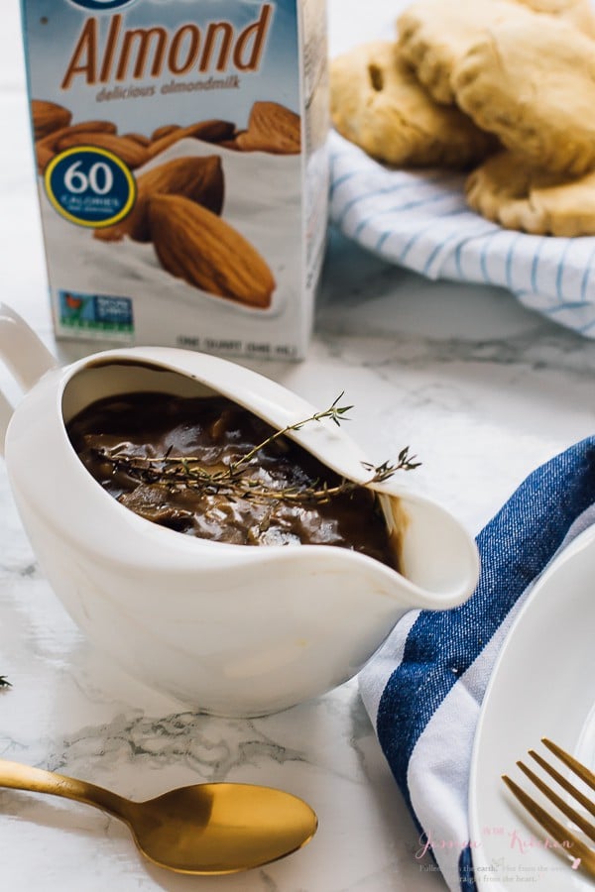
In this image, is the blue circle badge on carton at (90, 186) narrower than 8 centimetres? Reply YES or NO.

YES.

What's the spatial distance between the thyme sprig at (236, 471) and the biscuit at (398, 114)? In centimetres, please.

~26.0 centimetres.

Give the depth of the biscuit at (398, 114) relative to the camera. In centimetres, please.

~69.3 centimetres.

